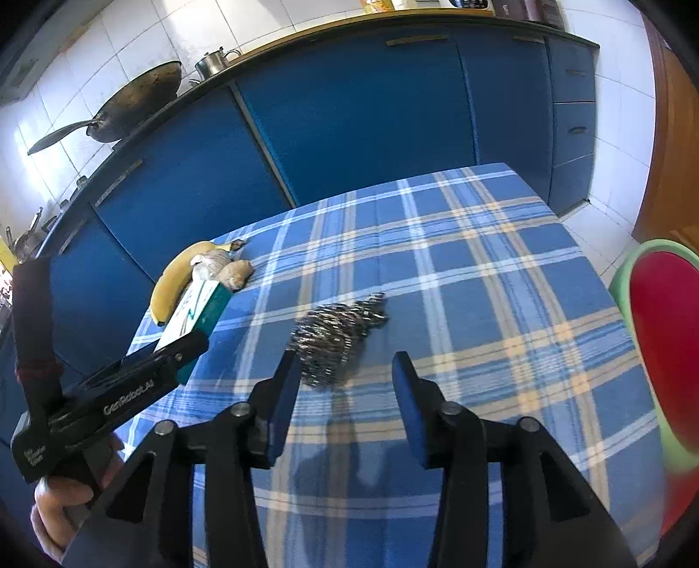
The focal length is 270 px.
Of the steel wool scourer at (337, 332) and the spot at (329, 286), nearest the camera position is the steel wool scourer at (337, 332).
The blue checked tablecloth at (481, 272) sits 19.0 centimeters from the camera.
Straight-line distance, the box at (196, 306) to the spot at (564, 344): 27.5 centimeters.
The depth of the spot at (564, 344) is 12.9 centimeters.
